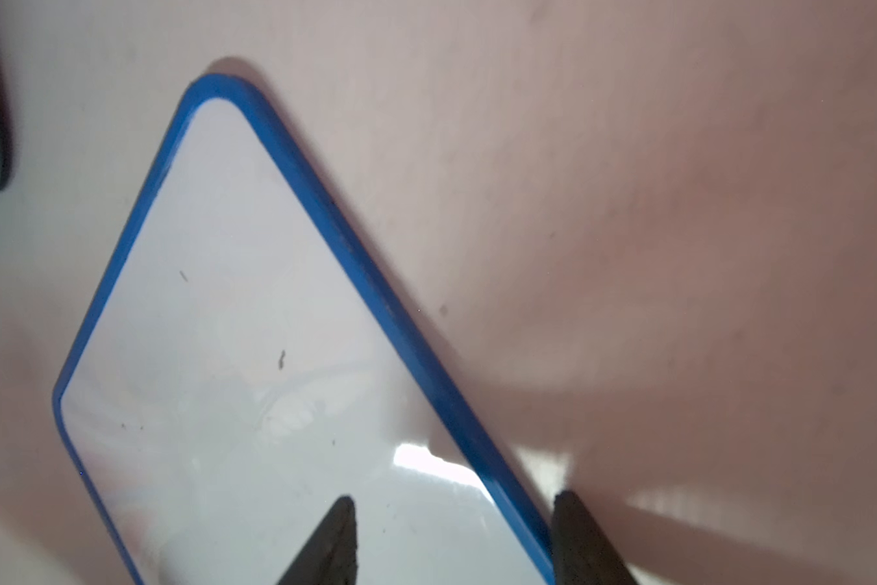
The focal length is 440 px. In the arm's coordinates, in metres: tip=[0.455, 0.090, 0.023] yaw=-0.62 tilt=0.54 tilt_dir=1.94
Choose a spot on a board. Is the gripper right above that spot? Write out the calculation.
Board: at (260, 387)
Spot straight below the gripper: (486, 485)
Gap right in the picture ≈ -0.077 m
Gap up in the picture ≈ 0.008 m
Picture right, in the arm's axes = (cos(yaw), sin(yaw)) = (cos(-0.62), sin(-0.62)) = (0.814, -0.581)
Picture up, in the arm's axes = (-sin(yaw), cos(yaw)) = (0.581, 0.814)
Move = gap right * picture right + gap up * picture up = -0.077 * (0.814, -0.581) + 0.008 * (0.581, 0.814) = (-0.058, 0.051) m
Target = tip + move = (0.455, 0.090) + (-0.058, 0.051) = (0.397, 0.141) m
Distance to move = sqrt((-0.058)^2 + 0.051^2) = 0.077 m
Lined up (within 0.02 m)? 0.077 >= 0.02, so no
